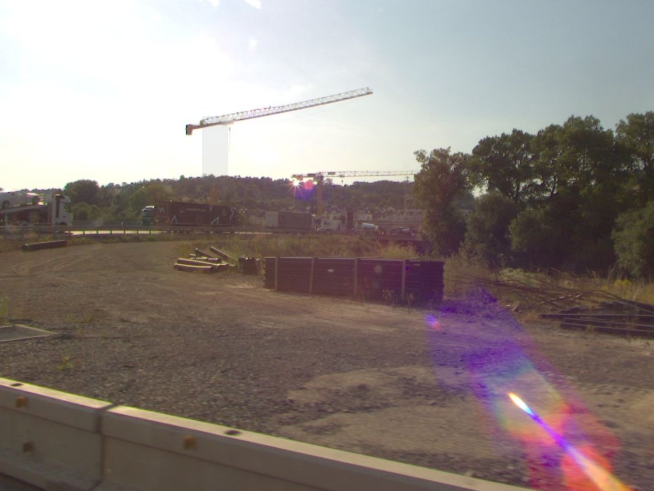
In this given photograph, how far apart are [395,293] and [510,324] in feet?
12.6

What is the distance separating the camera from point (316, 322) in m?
11.6

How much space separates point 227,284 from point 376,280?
23.6 feet

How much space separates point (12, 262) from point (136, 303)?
25.0 metres

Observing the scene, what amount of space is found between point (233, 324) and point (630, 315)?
8.10 meters

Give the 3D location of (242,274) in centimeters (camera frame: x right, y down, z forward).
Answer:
(-357, 118, 2492)

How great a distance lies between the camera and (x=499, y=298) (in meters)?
15.5

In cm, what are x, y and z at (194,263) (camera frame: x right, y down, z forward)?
(-712, 93, 3167)

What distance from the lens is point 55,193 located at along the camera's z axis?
60344 millimetres

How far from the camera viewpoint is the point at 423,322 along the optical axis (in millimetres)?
11729

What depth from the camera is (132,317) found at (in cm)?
1201

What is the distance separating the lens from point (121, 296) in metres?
15.3

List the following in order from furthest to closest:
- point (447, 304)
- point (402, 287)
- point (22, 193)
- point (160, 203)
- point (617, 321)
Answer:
point (160, 203) > point (22, 193) > point (402, 287) > point (447, 304) > point (617, 321)

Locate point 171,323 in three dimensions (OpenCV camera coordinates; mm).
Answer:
(-2911, 1411, 11108)

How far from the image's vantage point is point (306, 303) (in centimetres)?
1465

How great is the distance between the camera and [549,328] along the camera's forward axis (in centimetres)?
1109

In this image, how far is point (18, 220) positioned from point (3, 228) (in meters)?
11.0

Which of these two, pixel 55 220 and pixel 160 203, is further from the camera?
pixel 160 203

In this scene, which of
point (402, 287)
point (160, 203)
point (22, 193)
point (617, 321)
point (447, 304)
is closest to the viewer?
point (617, 321)

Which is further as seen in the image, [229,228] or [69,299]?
[229,228]

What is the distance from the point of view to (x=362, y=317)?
40.8 ft

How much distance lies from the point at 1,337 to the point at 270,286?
31.8ft

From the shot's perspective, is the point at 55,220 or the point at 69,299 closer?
the point at 69,299
